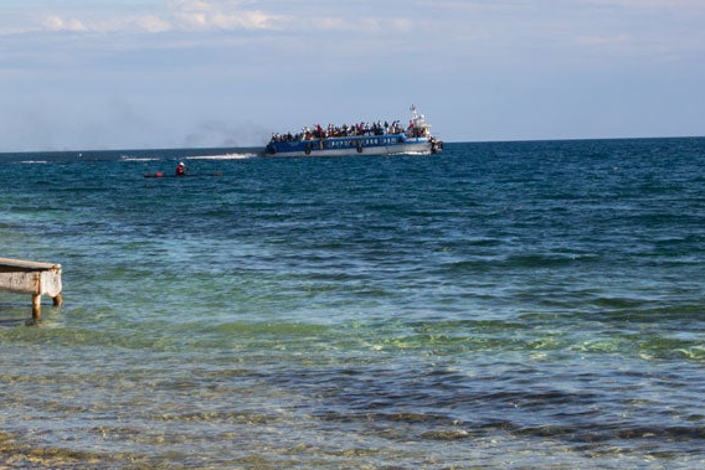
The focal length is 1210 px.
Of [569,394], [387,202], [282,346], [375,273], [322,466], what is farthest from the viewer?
[387,202]

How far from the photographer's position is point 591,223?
132 feet

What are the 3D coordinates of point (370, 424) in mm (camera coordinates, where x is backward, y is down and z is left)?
(-11766, 1807, -158)

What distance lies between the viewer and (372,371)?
14.5 m

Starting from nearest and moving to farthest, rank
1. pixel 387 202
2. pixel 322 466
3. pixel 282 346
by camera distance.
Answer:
pixel 322 466
pixel 282 346
pixel 387 202

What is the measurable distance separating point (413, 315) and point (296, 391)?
6.31 m

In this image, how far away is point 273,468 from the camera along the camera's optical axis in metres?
10.0

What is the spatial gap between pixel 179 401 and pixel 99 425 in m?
1.36

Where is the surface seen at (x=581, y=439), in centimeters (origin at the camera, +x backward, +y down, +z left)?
(-1123, 182, -203)

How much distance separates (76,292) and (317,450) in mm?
12491

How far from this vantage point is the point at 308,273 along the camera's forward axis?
25865 millimetres

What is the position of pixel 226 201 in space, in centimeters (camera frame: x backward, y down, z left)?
(-5768, -160, 604)

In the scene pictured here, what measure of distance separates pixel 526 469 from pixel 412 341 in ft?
21.9

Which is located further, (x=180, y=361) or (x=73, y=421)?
(x=180, y=361)

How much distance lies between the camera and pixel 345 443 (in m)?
11.0

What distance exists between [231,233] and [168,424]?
86.3 ft

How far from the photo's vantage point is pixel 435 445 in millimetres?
10954

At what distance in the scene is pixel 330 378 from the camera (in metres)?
14.0

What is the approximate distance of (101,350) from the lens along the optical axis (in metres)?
15.6

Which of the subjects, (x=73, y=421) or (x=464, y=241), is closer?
(x=73, y=421)

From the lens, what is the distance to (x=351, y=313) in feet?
64.6

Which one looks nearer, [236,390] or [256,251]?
[236,390]

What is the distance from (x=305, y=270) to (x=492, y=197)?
32.7 meters
